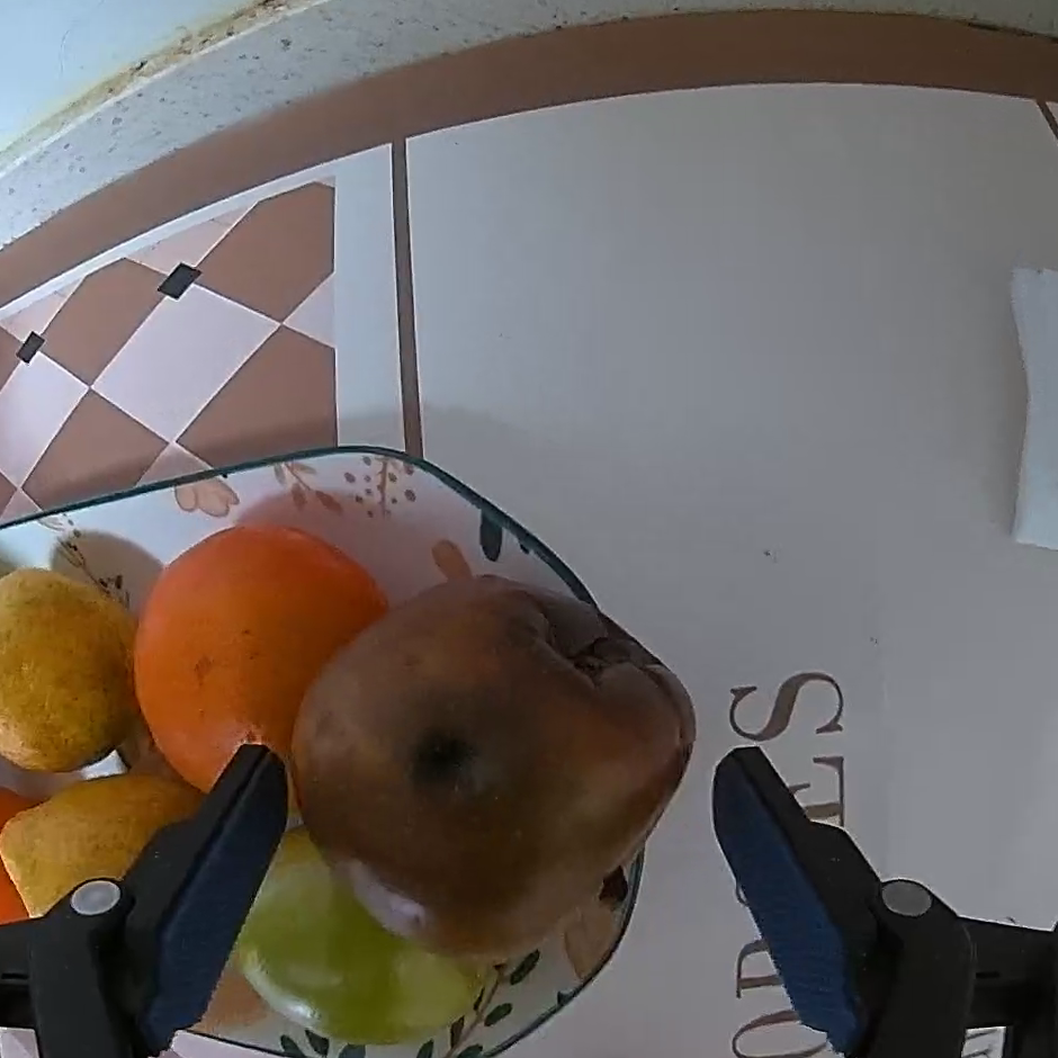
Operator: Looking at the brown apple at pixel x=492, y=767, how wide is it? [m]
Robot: About 0.051 m
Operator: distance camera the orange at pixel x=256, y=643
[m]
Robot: About 0.128 m
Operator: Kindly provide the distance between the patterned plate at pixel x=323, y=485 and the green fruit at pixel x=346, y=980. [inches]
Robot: About 4.4 in
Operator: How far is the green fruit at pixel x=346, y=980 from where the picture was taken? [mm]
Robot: About 121 mm
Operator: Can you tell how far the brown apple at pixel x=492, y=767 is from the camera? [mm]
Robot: About 82 mm
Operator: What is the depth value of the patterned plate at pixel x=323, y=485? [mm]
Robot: About 161 mm
